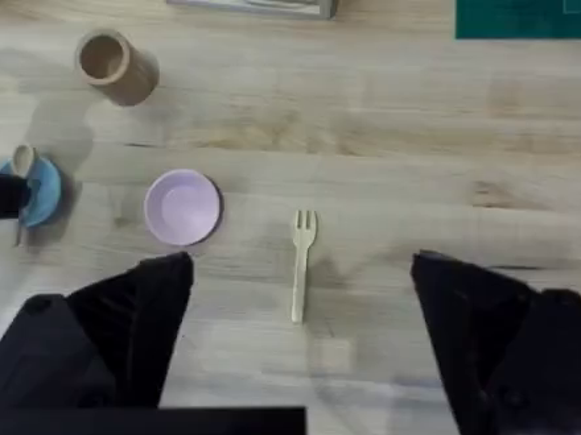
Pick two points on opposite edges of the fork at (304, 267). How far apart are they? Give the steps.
Physical size ≈ 10.3 cm
Edge pixels: (304, 311), (305, 210)
Apparent size = sqrt((305 - 304)^2 + (311 - 210)^2) = 101 px
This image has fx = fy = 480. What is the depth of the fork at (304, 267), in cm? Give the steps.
Depth = focal length * physical size / apparent size = 480 * 10.3 / 101 = 49.0 cm
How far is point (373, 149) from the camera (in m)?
0.495
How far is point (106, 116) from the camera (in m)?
0.524
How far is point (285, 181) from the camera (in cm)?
49.9
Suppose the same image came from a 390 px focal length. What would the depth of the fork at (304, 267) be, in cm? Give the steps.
Depth = focal length * physical size / apparent size = 390 * 10.3 / 101 = 39.8 cm
